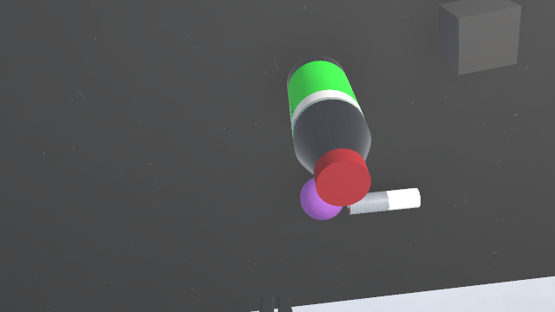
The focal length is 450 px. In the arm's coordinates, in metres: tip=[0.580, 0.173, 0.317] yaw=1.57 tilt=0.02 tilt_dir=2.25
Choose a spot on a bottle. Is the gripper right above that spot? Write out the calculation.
Bottle: at (329, 130)
Going straight down, the gripper lands at: (267, 24)
Error right in the picture ~ 0.034 m
Error up in the picture ~ -0.030 m
Picture right, in the arm's axes = (cos(yaw), sin(yaw)) = (cos(1.57), sin(1.57)) = (0.001, 1.000)
Picture up, in the arm's axes = (-sin(yaw), cos(yaw)) = (-1.000, 0.001)
Move = error right * picture right + error up * picture up = 0.034 * (0.001, 1.000) + (-0.030) * (-1.000, 0.001) = (0.030, 0.034) m
Goal = tip + move = (0.580, 0.173) + (0.030, 0.034) = (0.610, 0.207) m
Length of the move = sqrt(0.030**2 + 0.034**2) = 0.045 m
Lined up (within 0.02 m)? 0.045 >= 0.02, so no
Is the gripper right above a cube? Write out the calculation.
Cube: at (479, 34)
Going straight down, the gripper lands at: (267, 24)
Error right in the picture ~ 0.145 m
Error up in the picture ~ 0.003 m
Picture right, in the arm's axes = (cos(yaw), sin(yaw)) = (cos(1.57), sin(1.57)) = (0.001, 1.000)
Picture up, in the arm's axes = (-sin(yaw), cos(yaw)) = (-1.000, 0.001)
Move = error right * picture right + error up * picture up = 0.145 * (0.001, 1.000) + 0.003 * (-1.000, 0.001) = (-0.003, 0.145) m
Goal = tip + move = (0.580, 0.173) + (-0.003, 0.145) = (0.577, 0.318) m
Length of the move = sqrt((-0.003)**2 + 0.145**2) = 0.145 m
Lined up (within 0.02 m)? 0.145 >= 0.02, so no
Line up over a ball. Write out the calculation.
Ball: at (316, 203)
Going straight down, the gripper lands at: (267, 24)
Error right in the picture ~ 0.041 m
Error up in the picture ~ -0.143 m
Picture right, in the arm's axes = (cos(yaw), sin(yaw)) = (cos(1.57), sin(1.57)) = (0.001, 1.000)
Picture up, in the arm's axes = (-sin(yaw), cos(yaw)) = (-1.000, 0.001)
Move = error right * picture right + error up * picture up = 0.041 * (0.001, 1.000) + (-0.143) * (-1.000, 0.001) = (0.143, 0.041) m
Goal = tip + move = (0.580, 0.173) + (0.143, 0.041) = (0.723, 0.214) m
Length of the move = sqrt(0.143**2 + 0.041**2) = 0.149 m
Lined up before moving (within 0.02 m)? 0.149 >= 0.02, so no
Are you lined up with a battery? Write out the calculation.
Battery: at (387, 201)
Going straight down, the gripper lands at: (267, 24)
Error right in the picture ~ 0.108 m
Error up in the picture ~ -0.158 m
Picture right, in the arm's axes = (cos(yaw), sin(yaw)) = (cos(1.57), sin(1.57)) = (0.001, 1.000)
Picture up, in the arm's axes = (-sin(yaw), cos(yaw)) = (-1.000, 0.001)
Move = error right * picture right + error up * picture up = 0.108 * (0.001, 1.000) + (-0.158) * (-1.000, 0.001) = (0.158, 0.108) m
Goal = tip + move = (0.580, 0.173) + (0.158, 0.108) = (0.738, 0.281) m
Length of the move = sqrt(0.158**2 + 0.108**2) = 0.191 m
Lined up (within 0.02 m)? 0.191 >= 0.02, so no
